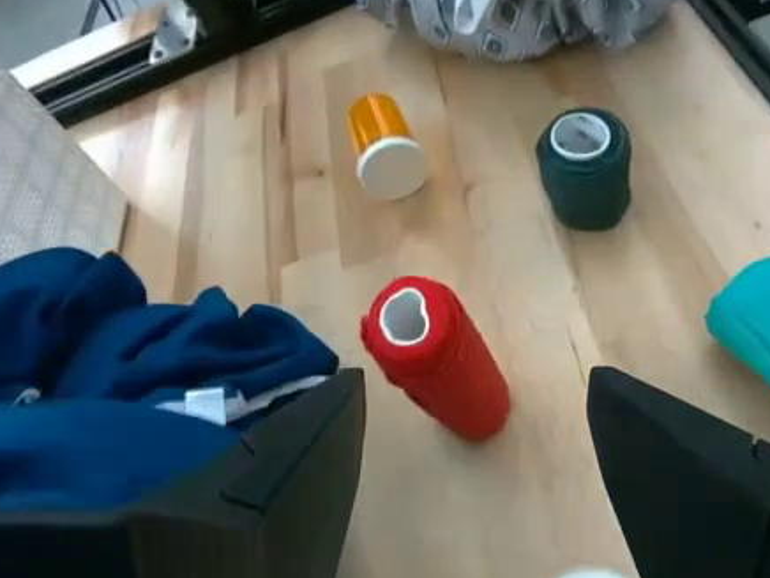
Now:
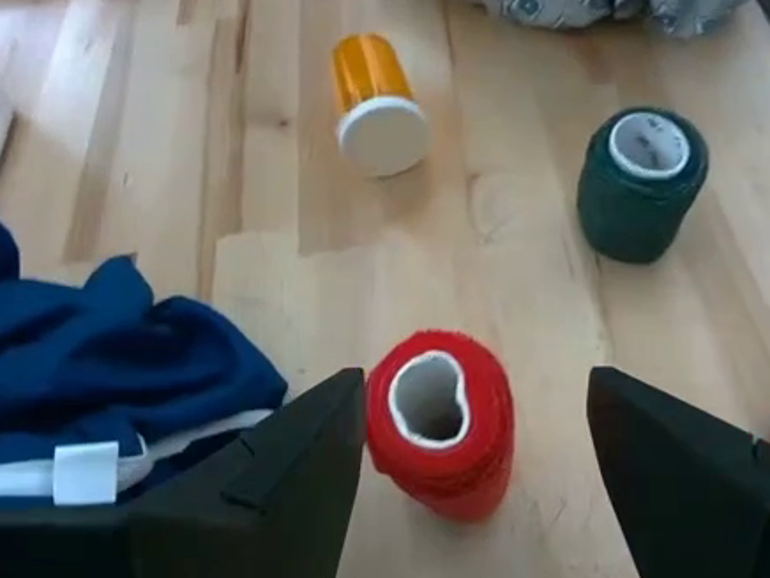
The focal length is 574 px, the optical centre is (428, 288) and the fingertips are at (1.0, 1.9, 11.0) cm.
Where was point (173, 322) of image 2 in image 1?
[254, 320]
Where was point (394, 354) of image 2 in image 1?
[381, 294]
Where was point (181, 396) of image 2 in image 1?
[263, 366]
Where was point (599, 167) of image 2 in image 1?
[548, 159]
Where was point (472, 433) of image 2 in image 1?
[430, 333]
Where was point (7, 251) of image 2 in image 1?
[139, 289]
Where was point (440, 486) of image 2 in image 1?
[418, 370]
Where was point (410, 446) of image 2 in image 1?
[395, 347]
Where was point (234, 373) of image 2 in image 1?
[298, 350]
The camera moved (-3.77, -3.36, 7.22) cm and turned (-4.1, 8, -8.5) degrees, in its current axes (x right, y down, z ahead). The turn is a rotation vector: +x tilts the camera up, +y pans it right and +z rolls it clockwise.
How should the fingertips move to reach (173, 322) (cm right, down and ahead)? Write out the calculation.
In image 1: (254, 320)
Lens distortion: small
With the camera's turn undone = (254, 320) rotated by (4.1, -8, 8.5) degrees = (162, 246)
Shift in y = 246 - 322 = -76 px
Pixels from centre = 246 - 288 = -42 px
Depth = (focal length · move down - pixels from centre · move ahead) / shift = (574 · (-3.36) - (-42) · 7.22) / (-76) = (-1928.64 - (-303.24)) / (-76) = -1625.4 / (-76) = 21.4 cm
Right of the camera = (x - centre x) · depth / focal length = (173 - 428) · 21.4 / 574 = -9.5 cm
Down from the camera = (y - centre y) · depth / focal length = (322 - 288) · 21.4 / 574 = 1.3 cm
From the fingertips = (right, down, depth) - fingertips = (-9.5, 1.3, 21.4) - (1.0, 1.9, 11.0) = (-10.5, -0.6, 10.4) cm
Between the fingers? no
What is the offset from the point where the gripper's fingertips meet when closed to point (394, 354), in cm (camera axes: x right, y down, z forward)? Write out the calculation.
In image 1: (381, 294)
Lens distortion: small
With the camera's turn undone = (381, 294) rotated by (4.1, -8, 8.5) degrees = (302, 239)
Shift in y = 239 - 354 = -115 px
Pixels from centre = 239 - 288 = -49 px
Depth = (focal length · move down - pixels from centre · move ahead) / shift = (574 · (-3.36) - (-49) · 7.22) / (-115) = (-1928.64 - (-353.78)) / (-115) = -1574.86 / (-115) = 13.7 cm
Right of the camera = (x - centre x) · depth / focal length = (394 - 428) · 13.7 / 574 = -0.8 cm
Down from the camera = (y - centre y) · depth / focal length = (354 - 288) · 13.7 / 574 = 1.6 cm
From the fingertips = (right, down, depth) - fingertips = (-0.8, 1.6, 13.7) - (1.0, 1.9, 11.0) = (-1.8, -0.3, 2.7) cm
Between the fingers? no
